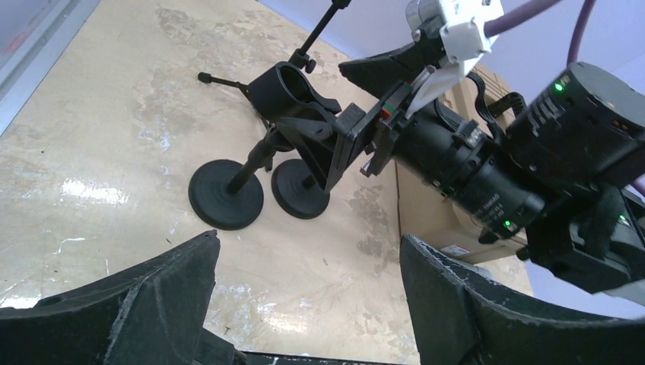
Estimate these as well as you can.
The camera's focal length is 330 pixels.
<question>Figure out whether the round-base stand near (303,201) lies left or right of the hand. Answer in a sentence.</question>
<answer>For the round-base stand near (303,201), it's left.</answer>
<question>How far does the hand have to reach forward to get level with the round-base stand near (303,201) (m)? Tell me briefly.</question>
<answer>The round-base stand near (303,201): 0.261 m.</answer>
